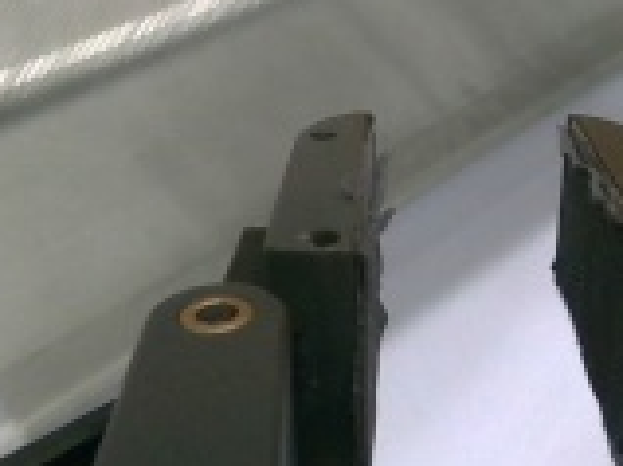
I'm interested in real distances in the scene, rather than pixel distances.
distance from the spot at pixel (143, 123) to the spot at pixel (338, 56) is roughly 9.8 centimetres
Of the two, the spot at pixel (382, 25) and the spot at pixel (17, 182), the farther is the spot at pixel (382, 25).
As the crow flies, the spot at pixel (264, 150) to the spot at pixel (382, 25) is 9.8 centimetres.
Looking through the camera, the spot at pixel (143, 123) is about 36.0 centimetres away.
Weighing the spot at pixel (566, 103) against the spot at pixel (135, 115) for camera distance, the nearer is the spot at pixel (135, 115).
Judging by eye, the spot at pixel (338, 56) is 40.0 centimetres from the camera.
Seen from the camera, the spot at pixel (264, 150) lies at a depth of 36.7 centimetres.
